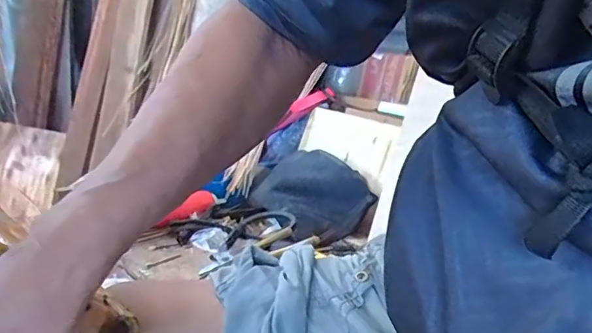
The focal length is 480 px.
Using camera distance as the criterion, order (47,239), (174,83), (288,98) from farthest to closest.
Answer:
(288,98) → (174,83) → (47,239)

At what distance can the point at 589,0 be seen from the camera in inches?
7.11

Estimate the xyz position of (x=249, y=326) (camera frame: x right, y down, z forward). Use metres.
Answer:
(-0.036, 0.123, 0.372)

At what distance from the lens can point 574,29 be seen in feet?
0.619

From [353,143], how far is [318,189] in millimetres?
145

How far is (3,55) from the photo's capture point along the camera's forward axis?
5.745ft

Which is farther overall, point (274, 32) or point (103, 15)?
point (103, 15)

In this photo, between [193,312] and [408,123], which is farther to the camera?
[408,123]

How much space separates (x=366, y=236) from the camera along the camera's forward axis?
877 mm

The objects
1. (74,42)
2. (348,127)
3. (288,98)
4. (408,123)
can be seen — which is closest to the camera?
(288,98)

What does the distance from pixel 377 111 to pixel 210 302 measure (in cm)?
67.0

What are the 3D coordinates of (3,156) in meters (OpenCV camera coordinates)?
(-1.106, -0.038, 1.829)

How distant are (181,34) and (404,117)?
87.0 cm

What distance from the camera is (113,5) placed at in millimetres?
1631

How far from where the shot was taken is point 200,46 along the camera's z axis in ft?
1.003

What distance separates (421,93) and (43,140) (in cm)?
152.6

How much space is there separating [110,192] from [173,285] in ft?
0.645

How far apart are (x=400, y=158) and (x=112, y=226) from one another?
0.689 metres

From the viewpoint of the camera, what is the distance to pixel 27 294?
0.223m

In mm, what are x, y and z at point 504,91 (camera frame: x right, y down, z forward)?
(93, -33, 215)

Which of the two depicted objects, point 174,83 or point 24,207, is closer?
point 174,83

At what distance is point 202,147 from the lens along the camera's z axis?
0.934 ft

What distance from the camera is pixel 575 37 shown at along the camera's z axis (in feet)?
0.624
